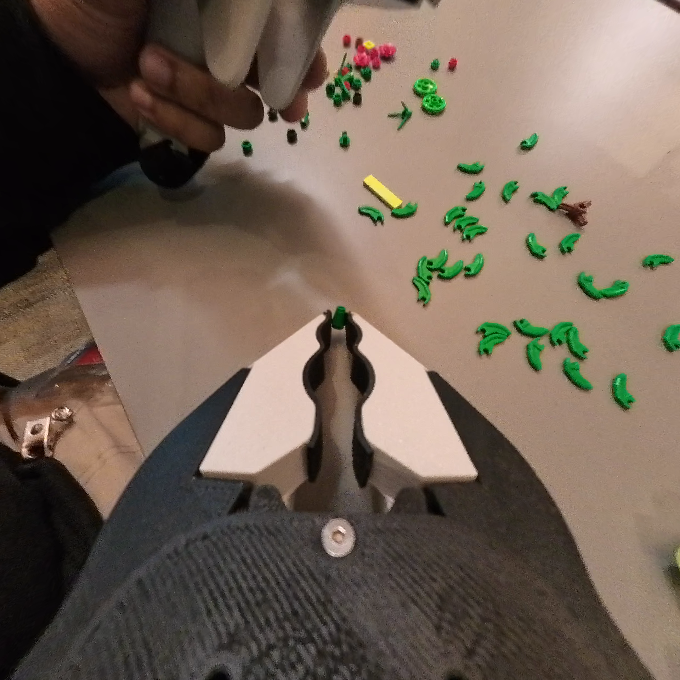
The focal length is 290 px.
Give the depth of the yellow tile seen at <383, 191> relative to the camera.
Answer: About 19.7 centimeters
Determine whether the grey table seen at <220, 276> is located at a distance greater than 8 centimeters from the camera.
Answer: Yes
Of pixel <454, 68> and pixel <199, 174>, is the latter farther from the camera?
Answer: No
